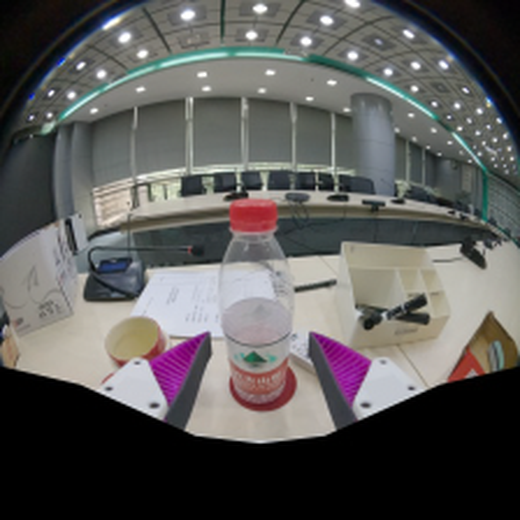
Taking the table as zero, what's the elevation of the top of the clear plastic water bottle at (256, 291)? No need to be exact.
23 centimeters
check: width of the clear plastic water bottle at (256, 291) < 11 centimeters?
yes
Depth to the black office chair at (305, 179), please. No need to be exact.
489 centimeters
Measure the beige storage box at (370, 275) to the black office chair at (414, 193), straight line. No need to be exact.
376 centimeters
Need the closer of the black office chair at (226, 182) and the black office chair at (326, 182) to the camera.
the black office chair at (226, 182)
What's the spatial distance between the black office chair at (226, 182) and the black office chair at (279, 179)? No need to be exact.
127 centimeters
